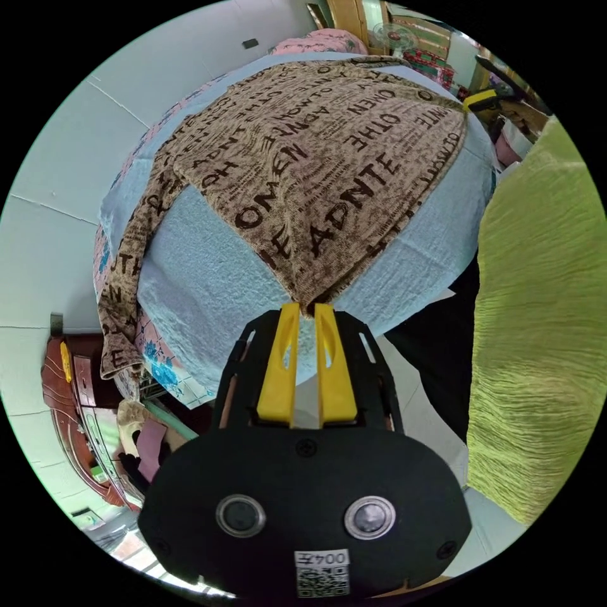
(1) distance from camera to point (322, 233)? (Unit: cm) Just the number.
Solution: 25.4
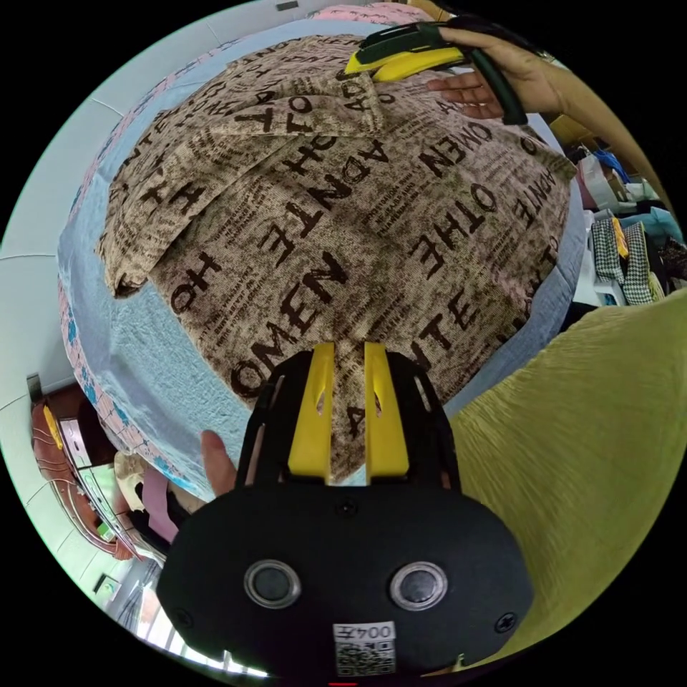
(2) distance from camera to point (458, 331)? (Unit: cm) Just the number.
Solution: 24.0
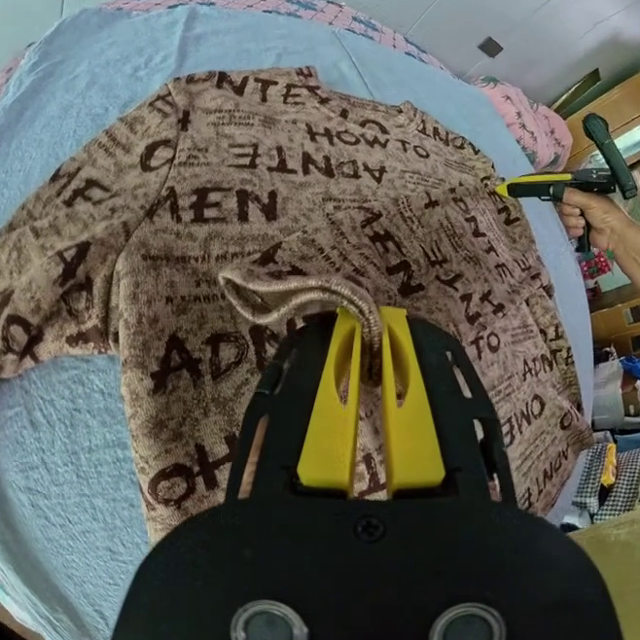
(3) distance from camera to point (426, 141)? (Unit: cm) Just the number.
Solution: 46.2
